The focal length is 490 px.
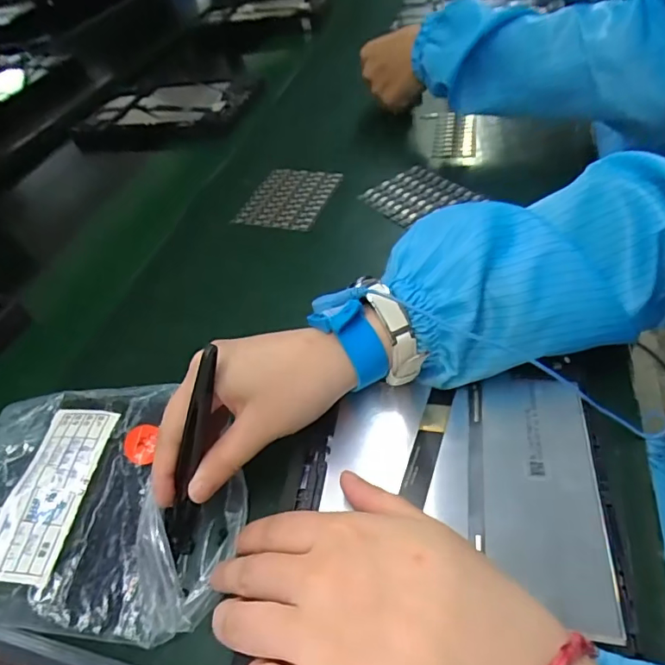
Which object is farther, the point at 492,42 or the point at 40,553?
the point at 492,42

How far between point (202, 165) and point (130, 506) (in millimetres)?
489

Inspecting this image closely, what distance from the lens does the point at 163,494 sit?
0.24 metres

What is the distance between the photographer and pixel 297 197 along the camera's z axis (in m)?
0.48

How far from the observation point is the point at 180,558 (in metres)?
0.26

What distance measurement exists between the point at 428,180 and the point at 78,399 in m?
0.36

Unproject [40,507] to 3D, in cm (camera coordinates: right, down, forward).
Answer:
(-15.4, 9.3, 26.1)

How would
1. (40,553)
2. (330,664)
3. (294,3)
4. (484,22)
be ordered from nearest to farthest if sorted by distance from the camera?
(330,664) → (40,553) → (484,22) → (294,3)

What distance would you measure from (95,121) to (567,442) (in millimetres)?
671

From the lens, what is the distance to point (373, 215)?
1.491ft

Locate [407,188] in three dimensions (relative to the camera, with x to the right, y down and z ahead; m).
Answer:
(0.072, -0.139, 0.473)

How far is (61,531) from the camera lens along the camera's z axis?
0.26 meters

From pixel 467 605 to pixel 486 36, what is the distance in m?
0.44

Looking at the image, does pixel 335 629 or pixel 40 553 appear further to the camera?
pixel 40 553

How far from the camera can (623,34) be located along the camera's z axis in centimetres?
38.0

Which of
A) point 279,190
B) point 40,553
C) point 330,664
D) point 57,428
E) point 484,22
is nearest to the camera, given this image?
point 330,664

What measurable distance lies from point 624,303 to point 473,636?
0.20 m

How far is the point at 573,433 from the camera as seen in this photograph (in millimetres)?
256

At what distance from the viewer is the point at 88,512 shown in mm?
268

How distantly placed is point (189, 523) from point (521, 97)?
1.427 ft

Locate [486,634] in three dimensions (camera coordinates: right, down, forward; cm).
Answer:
(4.9, 9.6, 15.7)

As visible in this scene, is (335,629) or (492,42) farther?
(492,42)

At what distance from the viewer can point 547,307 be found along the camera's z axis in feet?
0.84
